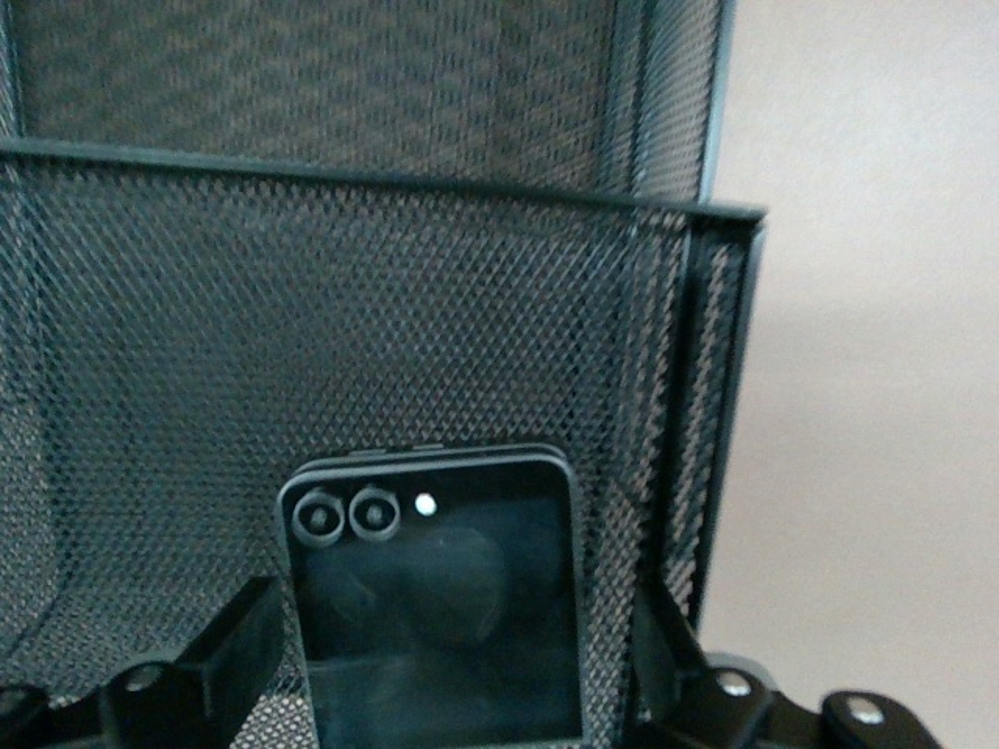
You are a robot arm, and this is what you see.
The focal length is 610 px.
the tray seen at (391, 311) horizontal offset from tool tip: 3.6 cm to the left.
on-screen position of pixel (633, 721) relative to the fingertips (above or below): Below.
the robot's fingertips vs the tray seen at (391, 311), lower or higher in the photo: Lower.
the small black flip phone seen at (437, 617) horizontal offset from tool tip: 0.6 cm to the left.
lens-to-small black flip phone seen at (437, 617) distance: 15.4 cm.
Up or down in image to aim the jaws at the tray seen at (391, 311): Up.
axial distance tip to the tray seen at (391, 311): 10.1 cm.
